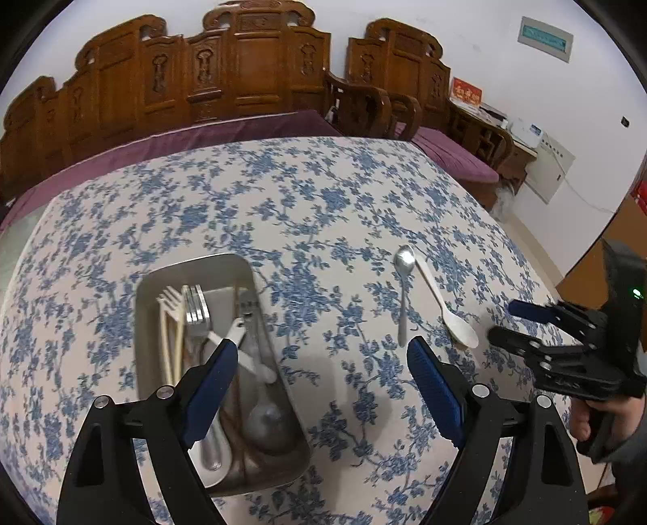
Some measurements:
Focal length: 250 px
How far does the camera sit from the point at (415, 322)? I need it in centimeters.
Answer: roughly 27.4 cm
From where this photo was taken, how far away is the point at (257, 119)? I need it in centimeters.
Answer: roughly 90.3 cm
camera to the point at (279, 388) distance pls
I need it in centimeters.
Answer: roughly 21.0 cm
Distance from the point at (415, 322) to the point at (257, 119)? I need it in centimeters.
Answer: roughly 104.1 cm
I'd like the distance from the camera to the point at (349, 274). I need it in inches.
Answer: roughly 12.0 in
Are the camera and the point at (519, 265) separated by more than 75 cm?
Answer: no
